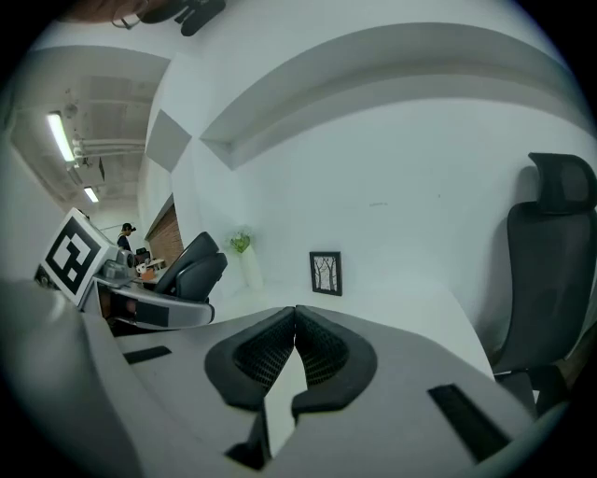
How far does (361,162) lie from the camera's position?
1.184 feet

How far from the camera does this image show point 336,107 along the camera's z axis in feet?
1.136

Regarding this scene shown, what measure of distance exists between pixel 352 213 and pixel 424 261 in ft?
0.865

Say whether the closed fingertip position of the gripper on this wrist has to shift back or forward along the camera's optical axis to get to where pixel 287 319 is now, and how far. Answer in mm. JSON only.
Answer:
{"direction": "back", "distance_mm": 22}

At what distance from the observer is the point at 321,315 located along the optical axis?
81mm

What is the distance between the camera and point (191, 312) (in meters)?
0.110

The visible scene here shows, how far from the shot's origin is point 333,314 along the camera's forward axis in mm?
82

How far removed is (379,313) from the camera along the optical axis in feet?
1.061

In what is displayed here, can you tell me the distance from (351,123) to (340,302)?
21.66 inches

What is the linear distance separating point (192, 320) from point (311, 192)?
44.2 centimetres

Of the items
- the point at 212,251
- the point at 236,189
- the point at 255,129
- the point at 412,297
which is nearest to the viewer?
the point at 212,251

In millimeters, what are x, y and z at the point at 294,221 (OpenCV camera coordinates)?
(-16, -52, 513)

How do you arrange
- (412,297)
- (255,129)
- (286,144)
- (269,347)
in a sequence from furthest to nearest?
(255,129) > (286,144) > (412,297) > (269,347)

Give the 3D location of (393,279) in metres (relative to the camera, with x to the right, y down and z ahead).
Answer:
(0.294, 0.136, 0.380)

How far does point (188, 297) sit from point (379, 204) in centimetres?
45.3

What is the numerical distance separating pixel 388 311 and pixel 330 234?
0.936 feet

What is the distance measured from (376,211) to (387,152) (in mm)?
170

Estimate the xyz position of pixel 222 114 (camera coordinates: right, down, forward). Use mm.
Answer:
(-276, -442, 380)

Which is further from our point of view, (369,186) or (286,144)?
(286,144)

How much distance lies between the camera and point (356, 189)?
385mm

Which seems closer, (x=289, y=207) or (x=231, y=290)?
(x=289, y=207)

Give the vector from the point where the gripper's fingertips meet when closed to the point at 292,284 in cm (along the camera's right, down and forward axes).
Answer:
(-1.9, 15.1, 47.1)

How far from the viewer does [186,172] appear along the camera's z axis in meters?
0.515

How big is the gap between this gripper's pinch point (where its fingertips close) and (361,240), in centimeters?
36.5

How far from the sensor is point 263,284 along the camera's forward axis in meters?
0.613

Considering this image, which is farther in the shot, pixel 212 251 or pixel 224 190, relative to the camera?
pixel 224 190

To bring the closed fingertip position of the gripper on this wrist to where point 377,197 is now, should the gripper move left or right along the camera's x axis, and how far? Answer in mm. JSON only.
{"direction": "right", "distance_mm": 231}
